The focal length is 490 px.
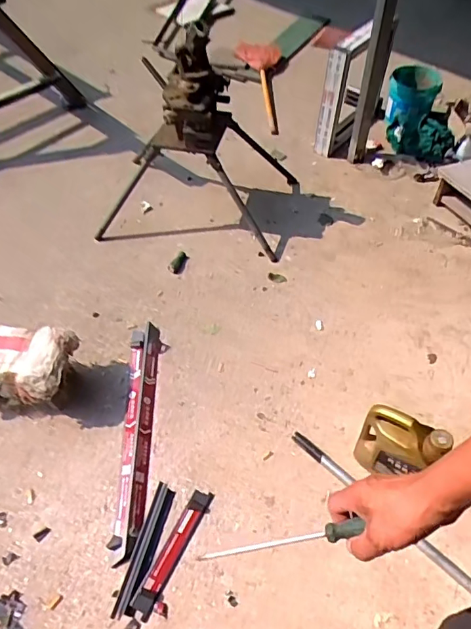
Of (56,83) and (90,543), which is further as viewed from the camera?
(56,83)

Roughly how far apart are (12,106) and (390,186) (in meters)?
1.699

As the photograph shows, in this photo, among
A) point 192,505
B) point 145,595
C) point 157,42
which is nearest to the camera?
point 145,595

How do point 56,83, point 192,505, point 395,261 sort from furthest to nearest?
point 56,83 → point 395,261 → point 192,505

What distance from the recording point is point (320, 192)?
6.566ft

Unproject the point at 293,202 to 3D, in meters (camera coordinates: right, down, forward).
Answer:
(0.235, -0.454, 1.970)

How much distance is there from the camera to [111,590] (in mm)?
1119

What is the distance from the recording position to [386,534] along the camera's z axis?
47.6 centimetres

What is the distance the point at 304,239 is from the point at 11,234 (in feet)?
3.504

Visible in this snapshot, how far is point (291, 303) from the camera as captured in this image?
162.9cm

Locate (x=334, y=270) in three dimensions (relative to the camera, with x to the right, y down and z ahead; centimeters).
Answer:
(35.1, -15.7, 172.6)

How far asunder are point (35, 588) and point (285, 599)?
1.887ft

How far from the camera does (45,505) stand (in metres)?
1.233

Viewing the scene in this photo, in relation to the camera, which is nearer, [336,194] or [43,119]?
[336,194]

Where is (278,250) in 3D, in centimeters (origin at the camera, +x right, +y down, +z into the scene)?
(16.0, -23.9, 181.4)

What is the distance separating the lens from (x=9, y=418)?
53.58 inches

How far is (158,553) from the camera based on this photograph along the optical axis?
1168 mm

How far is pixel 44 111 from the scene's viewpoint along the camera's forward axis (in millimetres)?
2188

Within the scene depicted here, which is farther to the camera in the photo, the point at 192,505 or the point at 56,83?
the point at 56,83

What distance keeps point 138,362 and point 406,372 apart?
818mm

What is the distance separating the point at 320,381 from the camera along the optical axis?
146.7 centimetres

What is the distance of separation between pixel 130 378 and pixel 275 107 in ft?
5.288

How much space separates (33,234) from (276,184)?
37.47 inches
